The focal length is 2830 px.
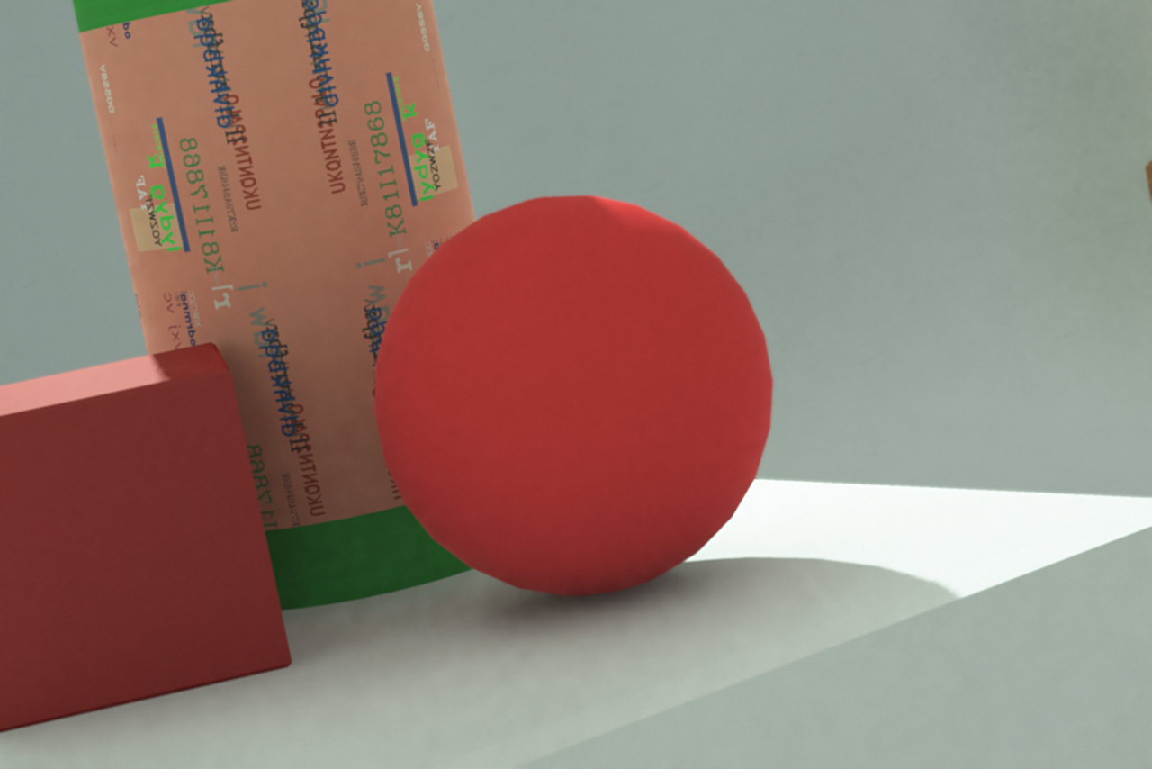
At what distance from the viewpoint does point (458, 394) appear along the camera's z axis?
44.6cm

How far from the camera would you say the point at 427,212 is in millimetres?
513

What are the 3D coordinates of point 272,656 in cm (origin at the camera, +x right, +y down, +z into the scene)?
(-5.0, 4.5, 46.4)

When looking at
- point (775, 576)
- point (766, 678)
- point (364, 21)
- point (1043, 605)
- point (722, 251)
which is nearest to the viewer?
point (766, 678)

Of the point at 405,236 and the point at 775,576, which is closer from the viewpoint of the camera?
the point at 775,576

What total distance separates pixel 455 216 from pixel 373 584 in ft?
0.227

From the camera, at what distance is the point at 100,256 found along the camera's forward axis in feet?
15.700

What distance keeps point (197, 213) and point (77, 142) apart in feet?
14.235

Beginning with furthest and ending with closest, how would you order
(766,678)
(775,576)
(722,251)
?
1. (722,251)
2. (775,576)
3. (766,678)

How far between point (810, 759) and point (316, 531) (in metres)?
0.134

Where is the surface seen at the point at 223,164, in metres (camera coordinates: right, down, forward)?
(-0.062, -0.039, 0.500)

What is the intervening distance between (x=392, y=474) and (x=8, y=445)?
0.205 feet

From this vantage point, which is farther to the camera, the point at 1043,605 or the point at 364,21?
the point at 364,21

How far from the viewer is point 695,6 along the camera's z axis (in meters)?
4.198

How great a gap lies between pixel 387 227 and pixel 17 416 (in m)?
0.084

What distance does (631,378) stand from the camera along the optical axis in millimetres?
442

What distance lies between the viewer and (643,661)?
0.422m

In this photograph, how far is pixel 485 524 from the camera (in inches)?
17.79

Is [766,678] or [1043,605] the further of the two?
[1043,605]

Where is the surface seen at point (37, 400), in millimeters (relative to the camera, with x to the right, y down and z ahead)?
(-89, 3, 466)

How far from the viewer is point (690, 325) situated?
1.472ft

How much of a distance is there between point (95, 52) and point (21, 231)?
4.427 meters

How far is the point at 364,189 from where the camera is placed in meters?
0.504
